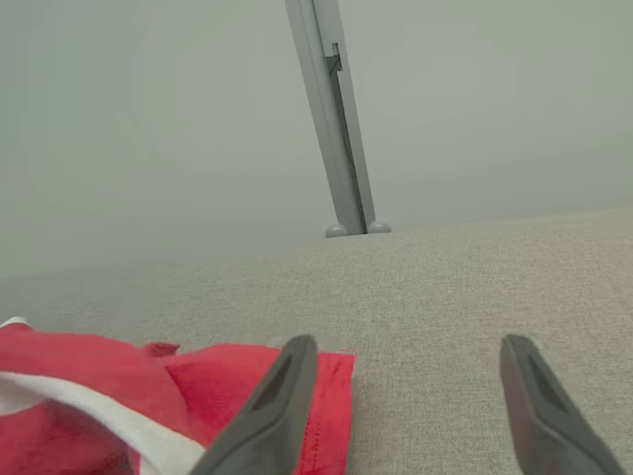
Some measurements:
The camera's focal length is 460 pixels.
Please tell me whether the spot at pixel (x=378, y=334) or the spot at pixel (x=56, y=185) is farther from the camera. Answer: Out of the spot at pixel (x=378, y=334) and the spot at pixel (x=56, y=185), the one further from the camera is the spot at pixel (x=56, y=185).
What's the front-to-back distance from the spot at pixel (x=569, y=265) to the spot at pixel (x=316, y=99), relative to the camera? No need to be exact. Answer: Compared with the spot at pixel (x=569, y=265), the spot at pixel (x=316, y=99) is farther from the lens by 407mm.
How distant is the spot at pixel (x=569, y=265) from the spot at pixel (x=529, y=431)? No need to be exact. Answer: The distance separating the spot at pixel (x=529, y=431) and the spot at pixel (x=569, y=265) is roughly 270mm.
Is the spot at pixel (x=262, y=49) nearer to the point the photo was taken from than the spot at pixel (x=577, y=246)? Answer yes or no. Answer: No.
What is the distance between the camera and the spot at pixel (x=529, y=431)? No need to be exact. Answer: The camera sees the spot at pixel (x=529, y=431) at a depth of 73mm.
